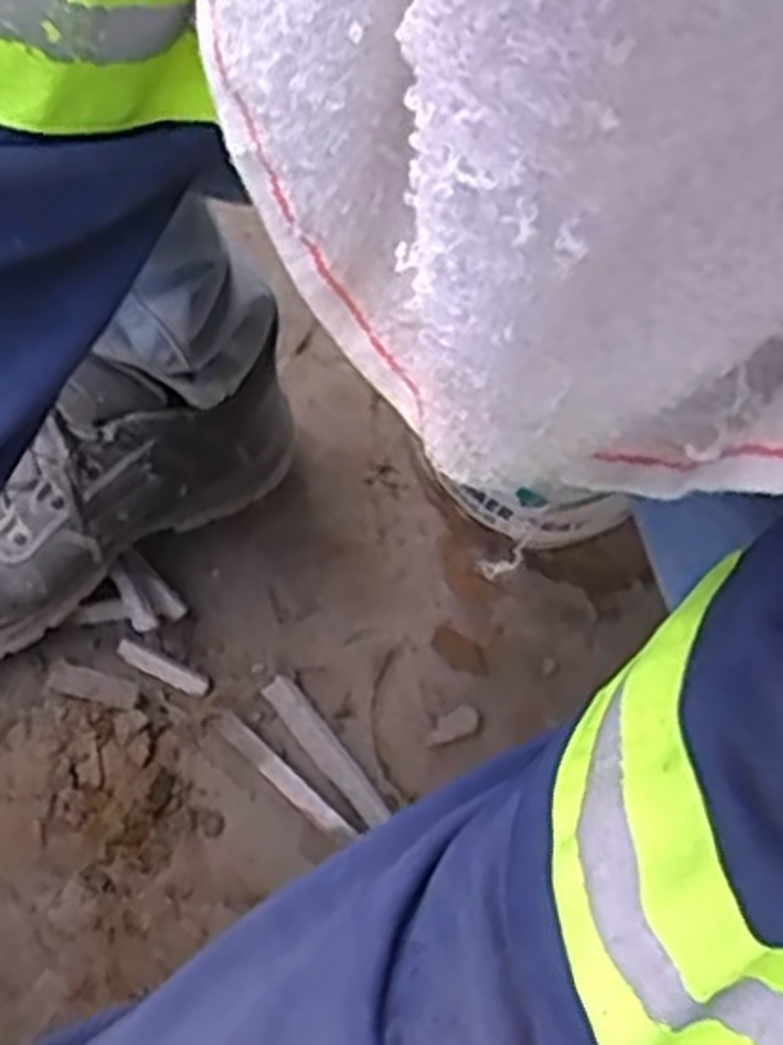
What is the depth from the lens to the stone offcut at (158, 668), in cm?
66.2
